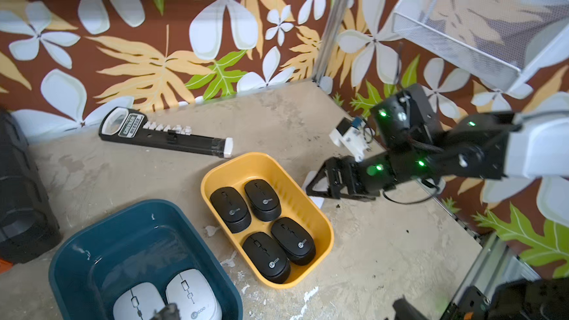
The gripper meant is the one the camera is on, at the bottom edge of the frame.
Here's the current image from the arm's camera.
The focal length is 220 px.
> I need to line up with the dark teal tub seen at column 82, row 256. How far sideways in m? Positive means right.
-0.301
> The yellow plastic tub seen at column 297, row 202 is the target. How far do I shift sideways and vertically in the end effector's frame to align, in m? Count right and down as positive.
[0.016, 0.135]
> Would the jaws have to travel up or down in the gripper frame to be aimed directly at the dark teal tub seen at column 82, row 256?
down
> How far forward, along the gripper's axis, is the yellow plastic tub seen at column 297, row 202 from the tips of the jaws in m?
0.329
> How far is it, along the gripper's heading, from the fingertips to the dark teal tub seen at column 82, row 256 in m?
0.179
